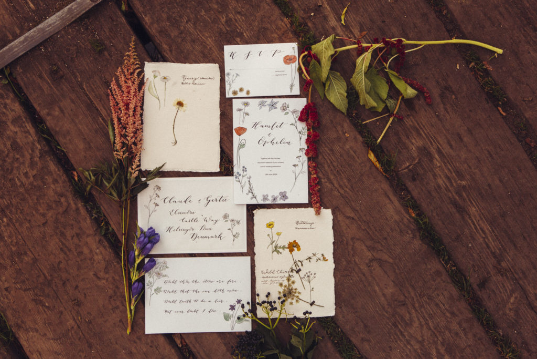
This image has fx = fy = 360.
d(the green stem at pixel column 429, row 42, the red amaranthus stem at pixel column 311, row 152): 25.5 cm
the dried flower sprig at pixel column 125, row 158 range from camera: 57.6 cm
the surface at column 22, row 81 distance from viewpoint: 59.2 cm
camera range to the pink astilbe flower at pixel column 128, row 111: 58.1 cm
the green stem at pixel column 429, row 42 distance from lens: 57.3 cm
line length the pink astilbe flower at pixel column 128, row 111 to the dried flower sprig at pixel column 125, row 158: 7.6 cm
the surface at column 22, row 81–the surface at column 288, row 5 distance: 45.6 cm
